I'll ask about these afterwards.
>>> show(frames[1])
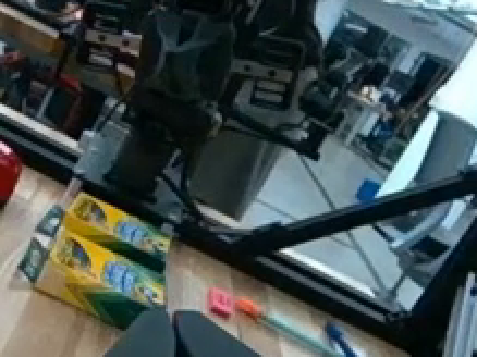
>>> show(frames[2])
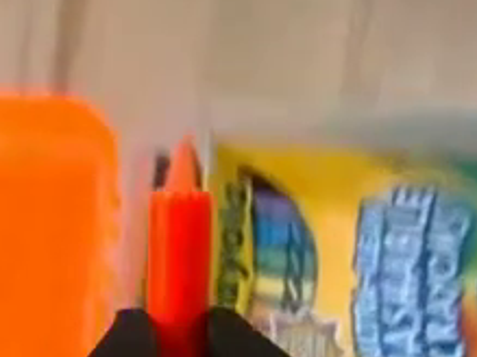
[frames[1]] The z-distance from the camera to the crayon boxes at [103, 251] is 57.0 cm.
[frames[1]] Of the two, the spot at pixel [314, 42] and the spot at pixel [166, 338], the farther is the spot at pixel [314, 42].
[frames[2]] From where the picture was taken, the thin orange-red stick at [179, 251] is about 9.5 cm away.
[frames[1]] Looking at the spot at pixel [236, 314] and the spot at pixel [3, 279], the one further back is the spot at pixel [236, 314].
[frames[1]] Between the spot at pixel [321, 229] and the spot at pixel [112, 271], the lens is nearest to the spot at pixel [112, 271].
